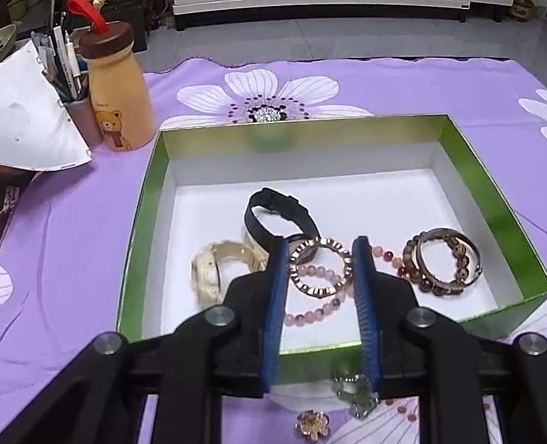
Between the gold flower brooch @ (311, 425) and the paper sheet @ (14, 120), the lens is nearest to the gold flower brooch.
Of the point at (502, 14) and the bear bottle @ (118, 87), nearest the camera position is the bear bottle @ (118, 87).
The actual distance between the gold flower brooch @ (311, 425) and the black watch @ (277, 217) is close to 18.7 cm.
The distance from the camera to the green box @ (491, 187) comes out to 25.9 cm.
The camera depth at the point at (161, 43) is 158.2 cm.
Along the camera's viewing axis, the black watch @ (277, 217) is 34.0 cm out.
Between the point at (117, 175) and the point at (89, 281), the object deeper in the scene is the point at (117, 175).
